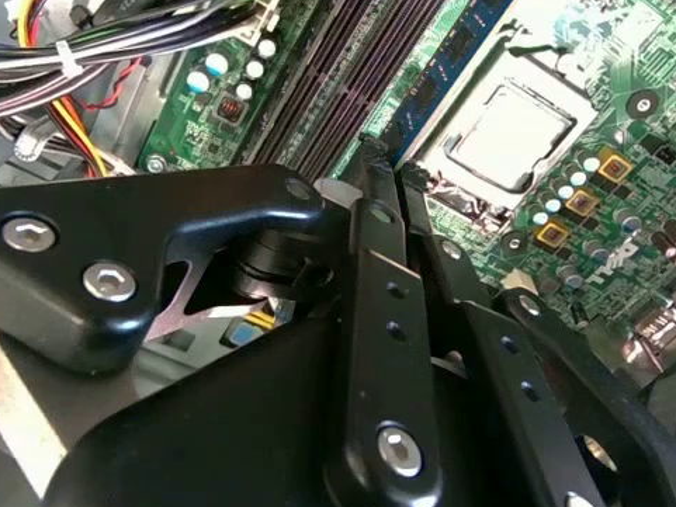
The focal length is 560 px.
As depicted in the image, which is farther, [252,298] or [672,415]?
[672,415]

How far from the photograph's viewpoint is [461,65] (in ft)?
0.59

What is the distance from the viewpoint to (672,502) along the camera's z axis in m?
0.08

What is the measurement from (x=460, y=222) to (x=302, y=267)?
13.9 centimetres

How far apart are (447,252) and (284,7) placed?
0.10m

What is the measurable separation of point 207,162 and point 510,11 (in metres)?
0.12

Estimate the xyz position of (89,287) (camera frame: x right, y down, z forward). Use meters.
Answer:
(-0.031, 0.004, 0.070)

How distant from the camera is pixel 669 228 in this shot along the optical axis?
23.4 cm

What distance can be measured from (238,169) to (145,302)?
4.4 cm

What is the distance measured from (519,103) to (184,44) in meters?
0.12

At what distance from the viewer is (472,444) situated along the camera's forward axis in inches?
3.16

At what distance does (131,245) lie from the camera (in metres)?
0.08

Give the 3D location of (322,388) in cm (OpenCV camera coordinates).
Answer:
(-0.2, 1.8, 7.7)

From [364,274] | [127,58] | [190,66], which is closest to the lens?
[364,274]

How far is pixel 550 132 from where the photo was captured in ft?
0.68

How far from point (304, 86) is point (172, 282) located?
119 millimetres

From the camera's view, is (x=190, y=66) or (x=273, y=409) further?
(x=190, y=66)

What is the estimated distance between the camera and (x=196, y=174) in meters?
0.10

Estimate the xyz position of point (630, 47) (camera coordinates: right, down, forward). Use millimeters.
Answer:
(103, -73, 191)

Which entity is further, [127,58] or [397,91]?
[397,91]

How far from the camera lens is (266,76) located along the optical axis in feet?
0.63

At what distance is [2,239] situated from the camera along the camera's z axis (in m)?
0.07

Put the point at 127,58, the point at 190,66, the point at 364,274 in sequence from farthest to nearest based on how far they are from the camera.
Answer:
the point at 190,66
the point at 127,58
the point at 364,274
